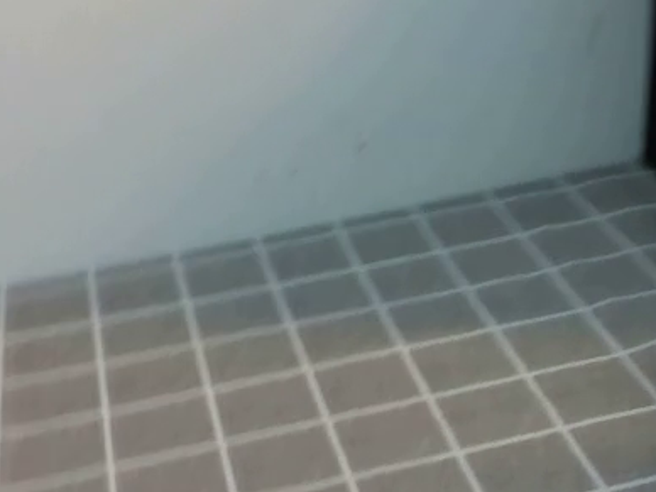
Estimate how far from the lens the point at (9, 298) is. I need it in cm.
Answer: It's 61.7 cm away.
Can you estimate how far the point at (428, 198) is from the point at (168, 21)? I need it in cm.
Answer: That's roughly 20.5 cm.
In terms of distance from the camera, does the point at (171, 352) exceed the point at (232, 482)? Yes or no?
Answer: Yes
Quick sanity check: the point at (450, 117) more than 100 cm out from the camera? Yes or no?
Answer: No
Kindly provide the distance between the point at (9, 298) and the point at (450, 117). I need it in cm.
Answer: About 29.0 cm.
